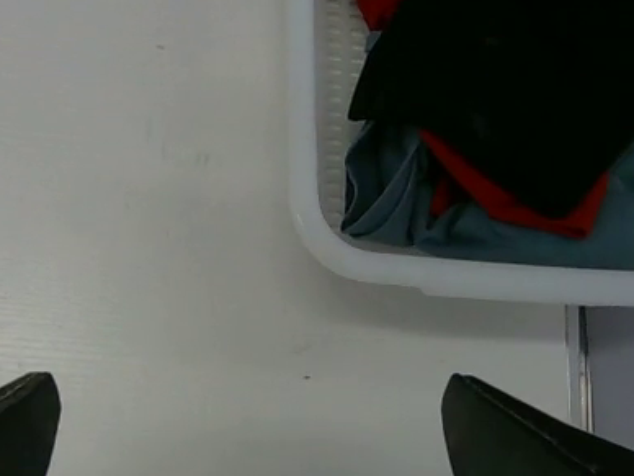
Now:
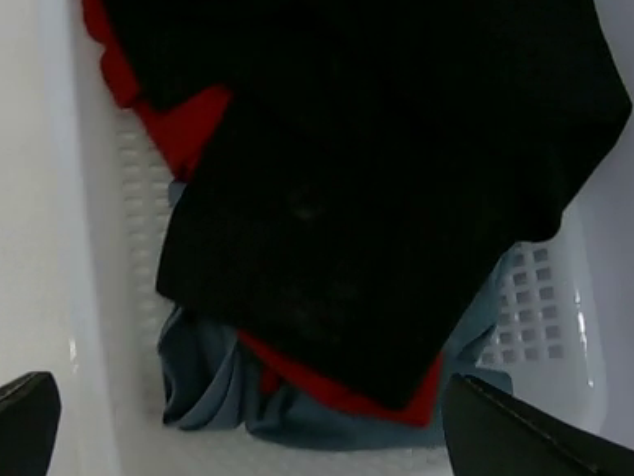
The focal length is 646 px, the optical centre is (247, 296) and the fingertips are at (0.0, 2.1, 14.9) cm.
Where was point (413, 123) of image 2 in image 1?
out of view
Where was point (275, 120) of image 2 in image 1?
out of view
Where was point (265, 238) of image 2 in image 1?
[452, 63]
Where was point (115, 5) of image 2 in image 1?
out of view
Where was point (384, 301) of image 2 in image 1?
[556, 122]
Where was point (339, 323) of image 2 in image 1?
[512, 136]
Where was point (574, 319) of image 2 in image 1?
out of view
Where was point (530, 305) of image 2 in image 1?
out of view
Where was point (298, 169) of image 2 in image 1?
[487, 9]
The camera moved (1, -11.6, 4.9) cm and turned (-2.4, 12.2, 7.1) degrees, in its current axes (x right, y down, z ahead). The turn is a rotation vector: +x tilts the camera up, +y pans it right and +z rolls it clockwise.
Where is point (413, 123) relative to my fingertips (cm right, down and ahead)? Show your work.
Same point in image 1: out of view, so can't triangulate
Depth by eye ≈ 30.1 cm
Right of the camera = (x - centre x) · depth / focal length = (413 - 247) · 30.1 / 646 = 7.7 cm
Down from the camera = (y - centre y) · depth / focal length = (123 - 296) · 30.1 / 646 = -8.1 cm
Offset = (right, down, depth) - fingertips = (7.7, -8.1, 30.1) - (0.0, 2.1, 14.9) = (7.7, -10.2, 15.2) cm
Between the fingers? no
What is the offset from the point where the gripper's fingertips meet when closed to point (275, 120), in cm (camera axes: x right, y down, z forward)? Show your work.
Same point in image 1: out of view, so can't triangulate
Depth by eye ≈ 30.2 cm
Right of the camera = (x - centre x) · depth / focal length = (275 - 247) · 30.2 / 646 = 1.3 cm
Down from the camera = (y - centre y) · depth / focal length = (120 - 296) · 30.2 / 646 = -8.2 cm
Offset = (right, down, depth) - fingertips = (1.3, -8.2, 30.2) - (0.0, 2.1, 14.9) = (1.3, -10.3, 15.3) cm
Between the fingers? no
